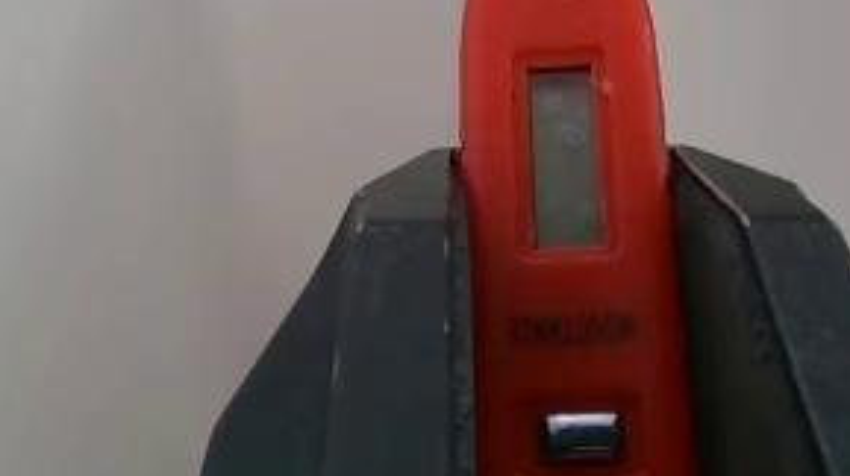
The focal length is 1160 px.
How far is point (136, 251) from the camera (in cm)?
13.6
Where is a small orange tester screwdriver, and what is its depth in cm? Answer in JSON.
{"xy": [554, 163], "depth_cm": 8.8}
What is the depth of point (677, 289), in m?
0.084
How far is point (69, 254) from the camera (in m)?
0.135
